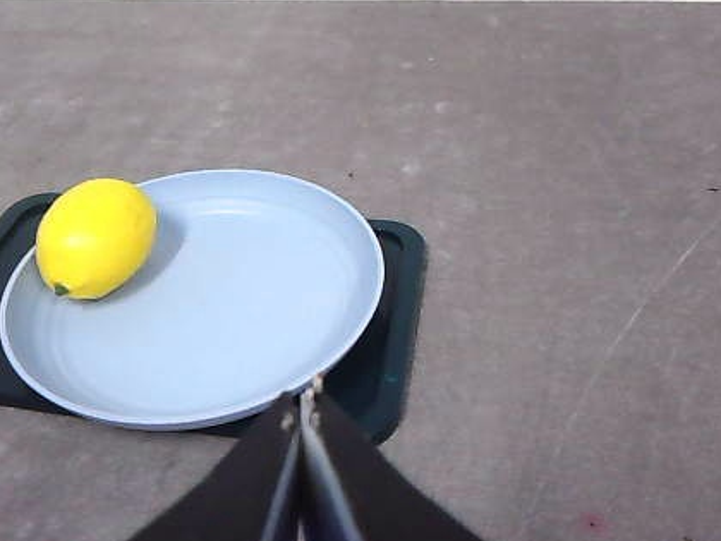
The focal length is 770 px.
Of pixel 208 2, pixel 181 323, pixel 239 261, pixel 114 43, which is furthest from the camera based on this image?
pixel 208 2

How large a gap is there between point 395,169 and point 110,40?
0.331 metres

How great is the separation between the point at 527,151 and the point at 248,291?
22.7 cm

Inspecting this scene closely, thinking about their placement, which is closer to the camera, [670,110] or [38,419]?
[38,419]

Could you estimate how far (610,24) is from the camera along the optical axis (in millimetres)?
676

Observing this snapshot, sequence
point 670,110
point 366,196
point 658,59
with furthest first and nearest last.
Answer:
point 658,59, point 670,110, point 366,196

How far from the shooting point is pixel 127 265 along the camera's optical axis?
15.97 inches

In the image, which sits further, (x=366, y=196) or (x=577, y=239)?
(x=366, y=196)

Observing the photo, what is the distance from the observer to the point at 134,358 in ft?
1.270

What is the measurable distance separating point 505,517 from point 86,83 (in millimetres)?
489

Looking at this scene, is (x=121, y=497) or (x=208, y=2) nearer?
(x=121, y=497)

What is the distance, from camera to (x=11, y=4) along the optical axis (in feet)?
2.494

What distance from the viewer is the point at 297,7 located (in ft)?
2.389

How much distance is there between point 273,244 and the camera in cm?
44.9

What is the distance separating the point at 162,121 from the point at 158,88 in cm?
5.3

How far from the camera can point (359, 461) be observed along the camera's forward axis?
0.336ft

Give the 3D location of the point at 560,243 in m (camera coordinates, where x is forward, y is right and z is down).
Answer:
(0.463, 0.116, -0.016)

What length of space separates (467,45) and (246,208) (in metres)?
0.291

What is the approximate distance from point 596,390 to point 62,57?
1.737ft

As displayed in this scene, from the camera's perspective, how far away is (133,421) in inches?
12.92

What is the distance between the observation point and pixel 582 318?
1.365ft

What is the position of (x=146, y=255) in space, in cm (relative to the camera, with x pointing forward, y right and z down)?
(42.3, -11.9, -0.9)

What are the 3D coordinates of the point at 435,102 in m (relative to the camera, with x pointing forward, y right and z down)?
(0.589, 0.056, -0.127)
